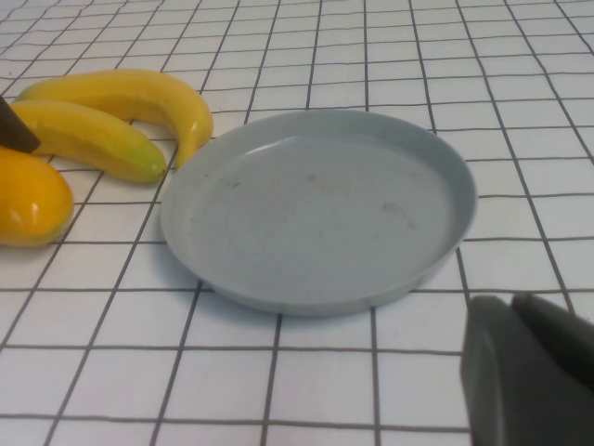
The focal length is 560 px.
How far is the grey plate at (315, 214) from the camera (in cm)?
32.8
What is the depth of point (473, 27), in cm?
54.1
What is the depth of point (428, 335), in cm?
27.8
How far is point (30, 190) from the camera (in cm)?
33.3
